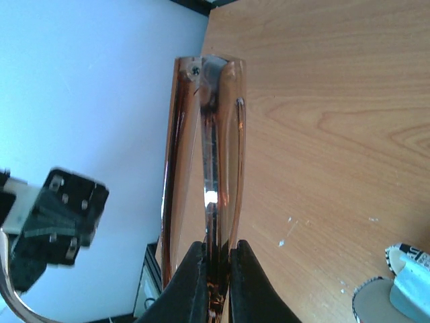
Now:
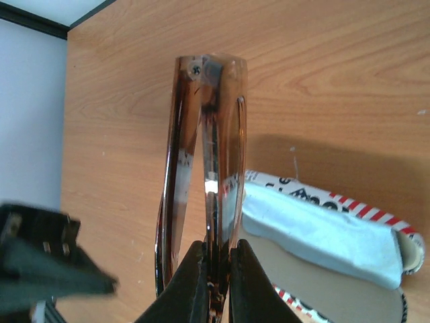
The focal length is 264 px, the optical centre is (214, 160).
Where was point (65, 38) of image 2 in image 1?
[207, 16]
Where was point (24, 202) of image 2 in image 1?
[147, 163]
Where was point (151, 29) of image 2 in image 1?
[313, 31]
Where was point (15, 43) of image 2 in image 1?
[164, 19]
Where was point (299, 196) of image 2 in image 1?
out of view
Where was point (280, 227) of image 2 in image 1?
out of view
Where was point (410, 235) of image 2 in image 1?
out of view
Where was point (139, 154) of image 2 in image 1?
[268, 161]
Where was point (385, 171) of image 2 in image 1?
out of view
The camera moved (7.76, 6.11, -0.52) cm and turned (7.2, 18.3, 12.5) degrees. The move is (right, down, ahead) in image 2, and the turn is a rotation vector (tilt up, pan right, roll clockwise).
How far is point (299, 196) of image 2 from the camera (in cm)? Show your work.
Same point in image 1: out of view, so can't triangulate
Estimated depth ≈ 20.2 cm
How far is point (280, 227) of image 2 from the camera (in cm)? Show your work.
Same point in image 1: out of view, so can't triangulate
Estimated depth ≈ 24.6 cm
